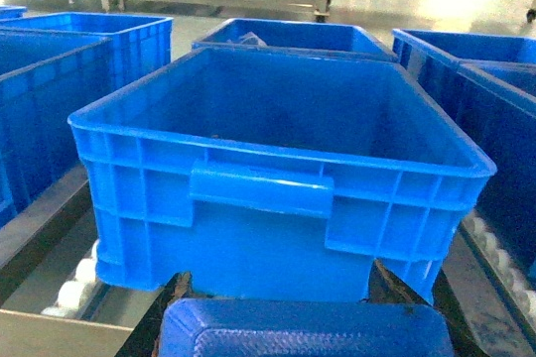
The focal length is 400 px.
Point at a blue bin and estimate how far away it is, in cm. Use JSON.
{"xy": [268, 182], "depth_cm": 27.8}
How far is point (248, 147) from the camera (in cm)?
27.7
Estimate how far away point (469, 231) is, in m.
0.539
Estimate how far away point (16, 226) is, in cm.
42.7
